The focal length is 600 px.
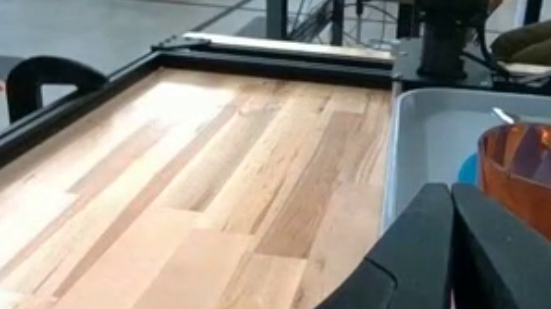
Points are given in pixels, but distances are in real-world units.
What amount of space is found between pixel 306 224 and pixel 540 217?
0.704 ft

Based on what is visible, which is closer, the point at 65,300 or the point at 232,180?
the point at 65,300

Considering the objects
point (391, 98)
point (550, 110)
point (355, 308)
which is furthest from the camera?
point (391, 98)

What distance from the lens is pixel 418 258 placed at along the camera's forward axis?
7.3 cm

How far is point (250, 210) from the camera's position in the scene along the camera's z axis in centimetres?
49.4

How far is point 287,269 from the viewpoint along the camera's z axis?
1.388 ft

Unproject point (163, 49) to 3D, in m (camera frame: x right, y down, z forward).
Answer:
(-0.144, -0.141, 0.834)

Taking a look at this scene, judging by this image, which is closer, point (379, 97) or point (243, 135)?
point (243, 135)

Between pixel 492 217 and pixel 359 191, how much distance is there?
43.4 cm

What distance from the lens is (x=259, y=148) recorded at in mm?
600

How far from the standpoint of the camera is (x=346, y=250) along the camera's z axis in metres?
0.438

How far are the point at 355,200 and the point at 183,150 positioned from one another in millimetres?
183

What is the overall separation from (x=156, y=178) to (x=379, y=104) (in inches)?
11.17

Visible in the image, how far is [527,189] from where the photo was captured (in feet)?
0.936

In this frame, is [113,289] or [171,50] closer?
[113,289]

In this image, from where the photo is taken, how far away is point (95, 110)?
690mm

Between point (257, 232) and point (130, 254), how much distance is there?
0.088 meters

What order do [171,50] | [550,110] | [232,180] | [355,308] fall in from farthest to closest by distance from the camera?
[171,50], [550,110], [232,180], [355,308]

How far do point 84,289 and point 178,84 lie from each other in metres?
0.394

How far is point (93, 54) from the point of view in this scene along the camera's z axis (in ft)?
12.069

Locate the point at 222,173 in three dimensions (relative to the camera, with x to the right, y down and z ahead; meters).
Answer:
(-0.043, 0.016, 0.552)

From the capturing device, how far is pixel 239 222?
18.81 inches

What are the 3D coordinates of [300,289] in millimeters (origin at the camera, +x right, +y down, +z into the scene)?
(18, 87, 401)
